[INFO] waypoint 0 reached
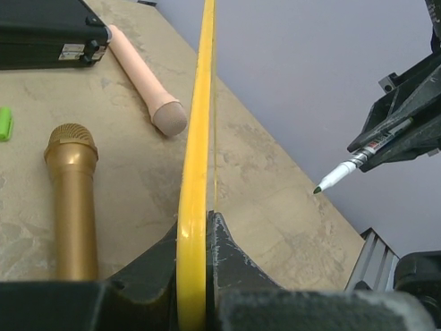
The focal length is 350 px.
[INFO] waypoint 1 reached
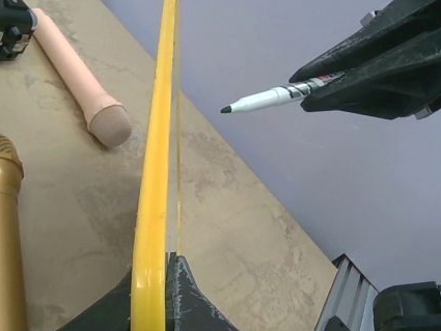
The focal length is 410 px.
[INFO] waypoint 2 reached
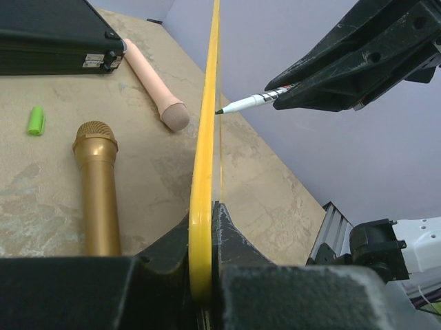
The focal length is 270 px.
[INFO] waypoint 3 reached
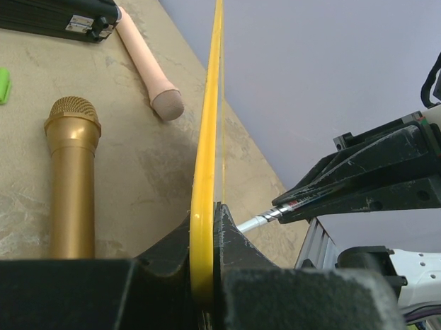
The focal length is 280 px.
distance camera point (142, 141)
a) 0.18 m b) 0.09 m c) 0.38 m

c

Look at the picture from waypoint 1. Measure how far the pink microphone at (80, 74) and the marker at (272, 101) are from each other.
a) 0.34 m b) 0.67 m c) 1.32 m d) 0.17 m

a

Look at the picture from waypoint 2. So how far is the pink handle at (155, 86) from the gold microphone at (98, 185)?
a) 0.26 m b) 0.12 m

a

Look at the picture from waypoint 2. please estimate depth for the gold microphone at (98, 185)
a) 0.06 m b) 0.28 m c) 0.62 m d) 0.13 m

b

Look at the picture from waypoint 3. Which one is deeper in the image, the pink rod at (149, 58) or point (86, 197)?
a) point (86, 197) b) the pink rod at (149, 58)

b

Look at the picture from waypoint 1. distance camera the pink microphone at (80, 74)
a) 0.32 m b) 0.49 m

b

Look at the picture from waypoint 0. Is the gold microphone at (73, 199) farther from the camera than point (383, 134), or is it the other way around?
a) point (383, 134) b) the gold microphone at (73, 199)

b

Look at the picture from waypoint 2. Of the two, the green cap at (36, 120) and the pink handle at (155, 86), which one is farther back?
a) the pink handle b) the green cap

a

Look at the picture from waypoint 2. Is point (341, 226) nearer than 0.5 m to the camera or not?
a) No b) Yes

a

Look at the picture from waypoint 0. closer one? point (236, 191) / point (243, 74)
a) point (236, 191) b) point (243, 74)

a

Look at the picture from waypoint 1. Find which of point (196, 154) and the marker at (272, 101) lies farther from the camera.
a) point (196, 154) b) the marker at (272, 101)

a

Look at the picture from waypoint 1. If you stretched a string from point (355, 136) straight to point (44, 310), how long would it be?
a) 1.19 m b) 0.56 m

b

